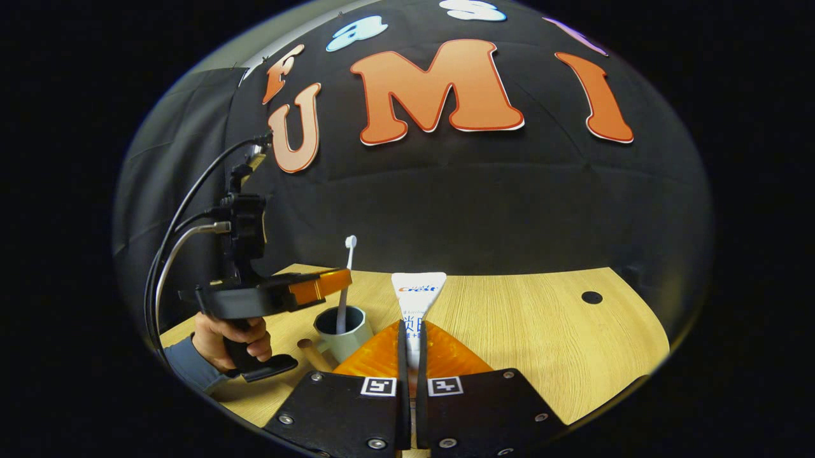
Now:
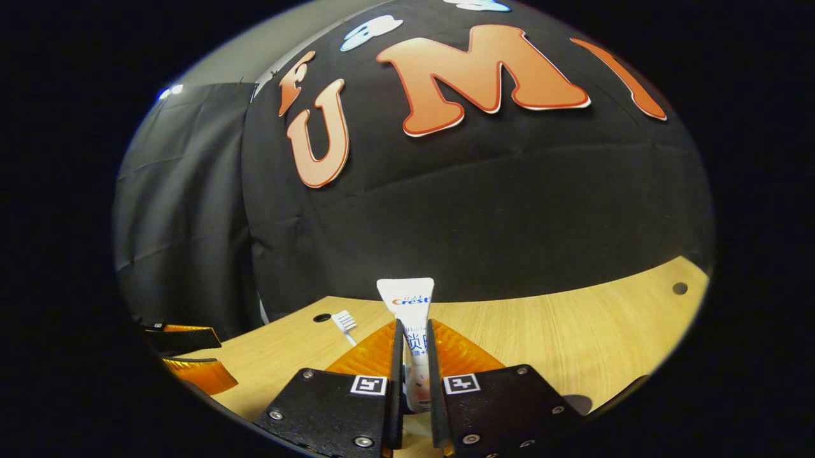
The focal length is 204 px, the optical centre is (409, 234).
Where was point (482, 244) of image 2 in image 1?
[410, 230]
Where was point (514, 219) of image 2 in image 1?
[434, 214]
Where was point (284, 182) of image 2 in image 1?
[263, 164]
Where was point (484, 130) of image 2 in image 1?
[423, 145]
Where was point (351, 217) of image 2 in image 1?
[317, 200]
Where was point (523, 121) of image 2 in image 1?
[455, 140]
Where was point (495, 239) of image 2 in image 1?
[420, 227]
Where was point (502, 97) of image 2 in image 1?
[441, 118]
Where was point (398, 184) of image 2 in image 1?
[352, 179]
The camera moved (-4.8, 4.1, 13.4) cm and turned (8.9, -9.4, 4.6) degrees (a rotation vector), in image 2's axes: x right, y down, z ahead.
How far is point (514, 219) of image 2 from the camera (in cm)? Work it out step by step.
In image 1: (434, 214)
Lens distortion: too large to triangulate
Estimated depth: about 31.8 cm
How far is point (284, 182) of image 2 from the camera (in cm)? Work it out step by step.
In image 1: (263, 164)
Lens distortion: too large to triangulate
Estimated depth: about 58.1 cm
